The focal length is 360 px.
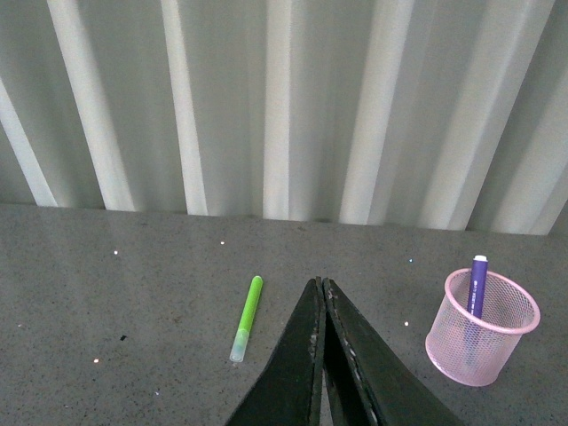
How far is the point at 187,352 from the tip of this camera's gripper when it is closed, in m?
0.355

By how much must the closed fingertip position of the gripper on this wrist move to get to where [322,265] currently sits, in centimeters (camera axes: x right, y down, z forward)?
(5.2, 5.4, 45.3)

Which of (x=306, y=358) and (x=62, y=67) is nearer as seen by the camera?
(x=306, y=358)

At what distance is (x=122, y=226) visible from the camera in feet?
2.055

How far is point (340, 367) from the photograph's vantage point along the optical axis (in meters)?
0.076

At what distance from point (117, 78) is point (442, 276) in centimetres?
59.4

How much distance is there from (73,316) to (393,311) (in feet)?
1.372

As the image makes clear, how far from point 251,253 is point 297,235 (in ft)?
0.308

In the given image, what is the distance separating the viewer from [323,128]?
594mm

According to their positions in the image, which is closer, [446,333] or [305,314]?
[305,314]

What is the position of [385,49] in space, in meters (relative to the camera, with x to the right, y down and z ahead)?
(0.143, -0.236, 0.492)

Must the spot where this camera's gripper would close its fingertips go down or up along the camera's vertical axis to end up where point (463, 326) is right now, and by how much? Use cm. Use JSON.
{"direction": "down", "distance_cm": 8.9}

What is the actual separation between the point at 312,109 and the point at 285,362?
535mm

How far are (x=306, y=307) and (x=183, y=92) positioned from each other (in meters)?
0.514

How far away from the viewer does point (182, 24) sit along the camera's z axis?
47.8 cm

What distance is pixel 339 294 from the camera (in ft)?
0.292

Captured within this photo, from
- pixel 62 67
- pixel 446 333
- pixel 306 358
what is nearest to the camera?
pixel 306 358

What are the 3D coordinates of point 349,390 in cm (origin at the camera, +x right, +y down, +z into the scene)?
(1.3, 3.4, 7.0)

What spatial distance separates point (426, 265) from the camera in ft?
1.856

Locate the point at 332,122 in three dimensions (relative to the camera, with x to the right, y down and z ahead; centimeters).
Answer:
(8.2, -16.0, 59.9)

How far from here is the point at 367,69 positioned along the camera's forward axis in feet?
1.711

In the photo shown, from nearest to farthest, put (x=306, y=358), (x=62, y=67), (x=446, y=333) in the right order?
(x=306, y=358), (x=446, y=333), (x=62, y=67)

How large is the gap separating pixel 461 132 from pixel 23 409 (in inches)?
26.71

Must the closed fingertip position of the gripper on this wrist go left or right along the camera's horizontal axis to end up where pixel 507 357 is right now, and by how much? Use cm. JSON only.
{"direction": "right", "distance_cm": 22.5}

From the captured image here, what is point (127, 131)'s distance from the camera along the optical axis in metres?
0.601

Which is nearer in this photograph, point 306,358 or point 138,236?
point 306,358

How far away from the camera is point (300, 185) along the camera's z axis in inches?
24.58
